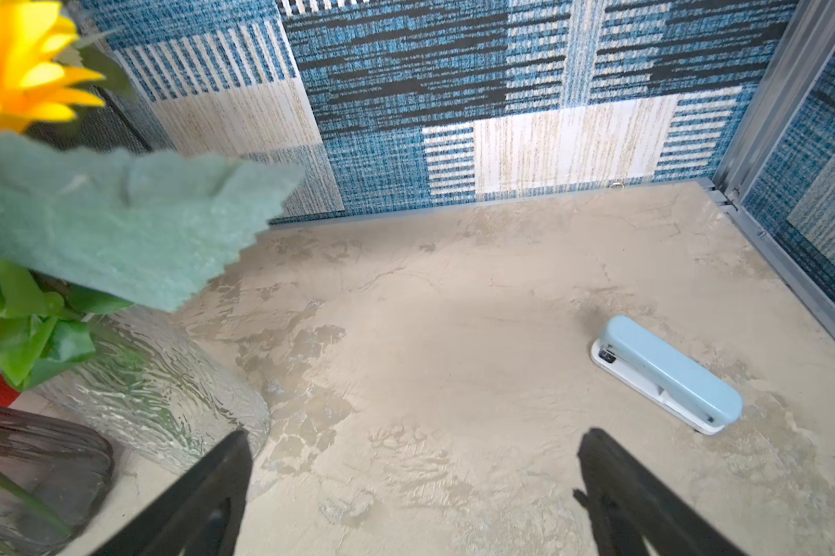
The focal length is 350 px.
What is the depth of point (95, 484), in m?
0.315
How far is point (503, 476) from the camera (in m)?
0.288
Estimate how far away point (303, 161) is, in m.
0.515
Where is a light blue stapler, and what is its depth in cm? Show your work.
Pixel: (658, 371)
Edges: (652, 400), (683, 354)
Apparent size = sqrt((683 - 652)^2 + (400 - 354)^2) = 55 px
True size: about 4.7 cm
Distance = focal length * true size / apparent size = 350 * 4.7 / 55 = 29.9 cm
